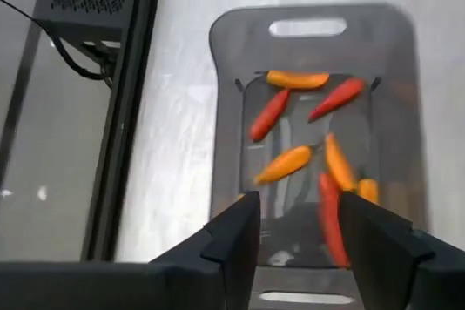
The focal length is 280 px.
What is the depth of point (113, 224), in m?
0.255
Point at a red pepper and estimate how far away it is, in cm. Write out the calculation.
Position in the image: (352, 86)
Endpoints: (308, 120), (360, 79)
Span in the image = sqrt((360 - 308)^2 + (120 - 79)^2) = 66 px
Physical span ≈ 6.1 cm
Distance = focal length * physical span / span in the image = 280 * 6.1 / 66 = 25.9 cm
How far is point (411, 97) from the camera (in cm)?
25.5
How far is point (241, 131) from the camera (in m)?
0.263
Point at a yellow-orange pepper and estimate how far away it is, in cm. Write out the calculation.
Position in the image: (287, 79)
Endpoints: (266, 78), (324, 81)
Span in the image = sqrt((324 - 266)^2 + (81 - 78)^2) = 58 px
Physical span ≈ 5.3 cm
Distance = focal length * physical span / span in the image = 280 * 5.3 / 58 = 25.6 cm
